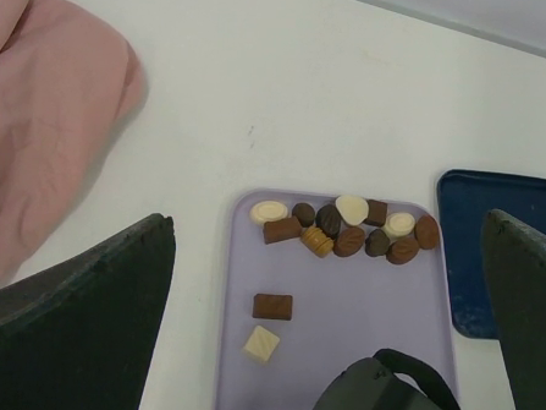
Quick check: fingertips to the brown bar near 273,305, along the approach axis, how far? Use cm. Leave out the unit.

11.9

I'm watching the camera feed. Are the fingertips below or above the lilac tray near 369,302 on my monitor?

above

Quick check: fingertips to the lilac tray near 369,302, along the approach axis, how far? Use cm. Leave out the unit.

13.5

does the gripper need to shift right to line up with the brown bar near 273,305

nope

